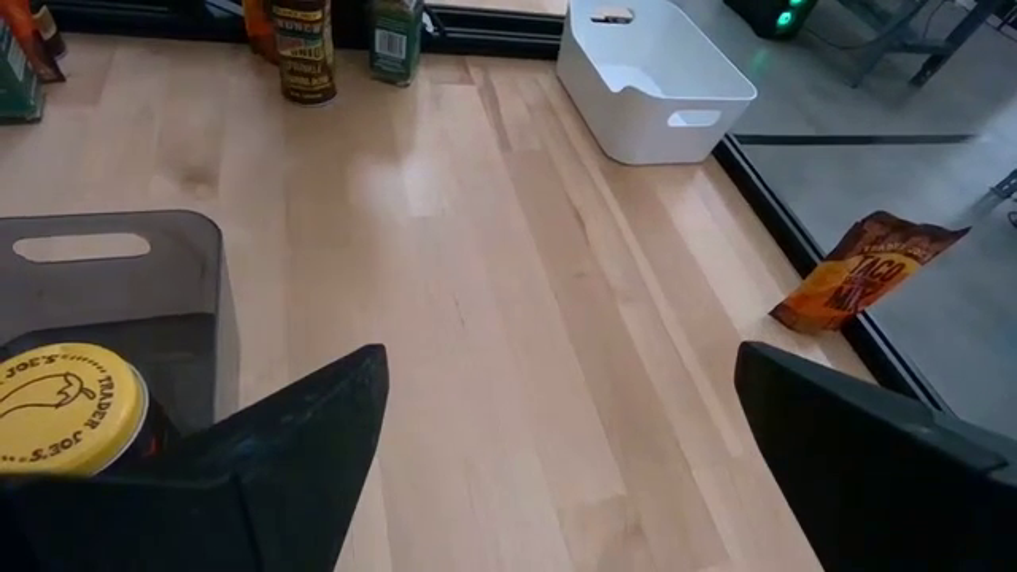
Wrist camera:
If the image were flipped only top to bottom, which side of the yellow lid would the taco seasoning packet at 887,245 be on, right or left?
Right.

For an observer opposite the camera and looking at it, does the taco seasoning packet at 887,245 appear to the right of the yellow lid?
No.

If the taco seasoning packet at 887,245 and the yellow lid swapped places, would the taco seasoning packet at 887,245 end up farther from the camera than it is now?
No.

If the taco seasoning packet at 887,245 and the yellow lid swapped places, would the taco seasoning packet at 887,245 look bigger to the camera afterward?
Yes.

